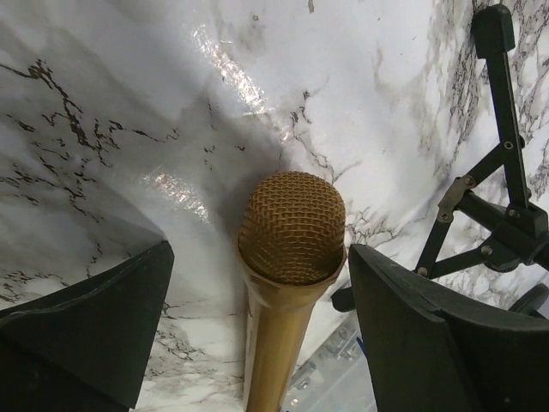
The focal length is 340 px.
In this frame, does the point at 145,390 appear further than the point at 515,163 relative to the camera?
Yes

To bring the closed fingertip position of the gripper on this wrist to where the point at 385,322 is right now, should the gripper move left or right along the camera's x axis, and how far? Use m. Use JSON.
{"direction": "right", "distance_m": 0.040}

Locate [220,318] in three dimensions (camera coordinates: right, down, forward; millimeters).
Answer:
(-34, 65, 201)

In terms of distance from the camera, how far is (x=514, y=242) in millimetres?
190

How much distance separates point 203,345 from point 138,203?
0.382ft

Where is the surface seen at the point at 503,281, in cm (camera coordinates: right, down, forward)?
(32.2, 10.1, 47.3)

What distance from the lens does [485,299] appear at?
1.581ft

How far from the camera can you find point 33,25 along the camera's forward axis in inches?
3.45

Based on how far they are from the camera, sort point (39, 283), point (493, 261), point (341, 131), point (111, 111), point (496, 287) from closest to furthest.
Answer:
point (111, 111)
point (39, 283)
point (341, 131)
point (493, 261)
point (496, 287)

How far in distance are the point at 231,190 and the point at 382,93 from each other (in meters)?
0.09

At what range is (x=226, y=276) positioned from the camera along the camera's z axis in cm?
18.1

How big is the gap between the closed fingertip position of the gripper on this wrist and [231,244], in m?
0.03

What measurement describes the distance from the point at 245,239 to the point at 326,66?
0.258 feet

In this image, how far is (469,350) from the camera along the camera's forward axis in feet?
0.20

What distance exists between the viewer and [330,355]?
0.958ft

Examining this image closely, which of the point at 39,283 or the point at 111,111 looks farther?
the point at 39,283

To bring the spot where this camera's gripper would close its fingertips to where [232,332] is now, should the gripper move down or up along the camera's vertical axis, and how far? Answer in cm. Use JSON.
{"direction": "down", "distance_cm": 6.0}

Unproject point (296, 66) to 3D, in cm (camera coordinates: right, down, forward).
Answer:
(0.8, -5.6, 13.0)

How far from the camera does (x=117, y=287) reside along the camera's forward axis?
0.10 meters

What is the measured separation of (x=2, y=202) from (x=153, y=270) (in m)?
0.05

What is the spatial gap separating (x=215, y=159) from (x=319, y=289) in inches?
2.67

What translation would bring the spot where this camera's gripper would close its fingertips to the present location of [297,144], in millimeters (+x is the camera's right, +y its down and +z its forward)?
(16, -48, 4)

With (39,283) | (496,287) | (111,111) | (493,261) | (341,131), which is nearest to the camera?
(111,111)

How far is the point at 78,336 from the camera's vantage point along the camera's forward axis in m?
0.08

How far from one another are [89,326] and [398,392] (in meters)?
0.09

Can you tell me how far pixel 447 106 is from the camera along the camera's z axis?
0.621 feet

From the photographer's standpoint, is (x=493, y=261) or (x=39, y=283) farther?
(x=493, y=261)
